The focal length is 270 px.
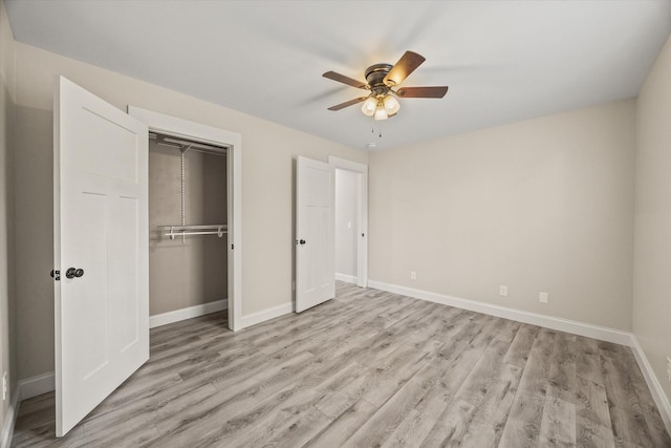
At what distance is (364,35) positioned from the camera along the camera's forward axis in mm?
1770

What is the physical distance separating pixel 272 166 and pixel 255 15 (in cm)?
192

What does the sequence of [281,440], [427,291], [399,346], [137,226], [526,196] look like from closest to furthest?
1. [281,440]
2. [137,226]
3. [399,346]
4. [526,196]
5. [427,291]

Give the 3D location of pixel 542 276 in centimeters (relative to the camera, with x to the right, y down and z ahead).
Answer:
(247, 63, 320)

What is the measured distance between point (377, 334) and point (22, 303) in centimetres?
297

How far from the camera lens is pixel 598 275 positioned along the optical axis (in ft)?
9.40

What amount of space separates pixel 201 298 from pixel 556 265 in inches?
174

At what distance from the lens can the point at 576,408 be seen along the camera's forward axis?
1.83 meters

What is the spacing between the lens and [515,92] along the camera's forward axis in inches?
101

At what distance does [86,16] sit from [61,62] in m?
0.67

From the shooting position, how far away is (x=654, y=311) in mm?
2021

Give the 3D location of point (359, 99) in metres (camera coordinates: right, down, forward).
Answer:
(0.20, -1.06, 2.27)

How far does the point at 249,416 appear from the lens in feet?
5.79

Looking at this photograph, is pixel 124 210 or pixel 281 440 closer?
pixel 281 440

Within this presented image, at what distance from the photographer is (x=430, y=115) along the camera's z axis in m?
3.15

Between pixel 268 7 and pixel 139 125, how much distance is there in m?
1.51

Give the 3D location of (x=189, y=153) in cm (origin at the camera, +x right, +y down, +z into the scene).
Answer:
(-191, -92, 350)

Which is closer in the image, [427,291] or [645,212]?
[645,212]

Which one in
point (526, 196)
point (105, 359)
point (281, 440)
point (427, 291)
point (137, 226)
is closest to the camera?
point (281, 440)

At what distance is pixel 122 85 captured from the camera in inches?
90.6

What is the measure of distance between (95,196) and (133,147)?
23.0 inches

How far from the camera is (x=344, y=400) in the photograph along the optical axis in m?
1.91
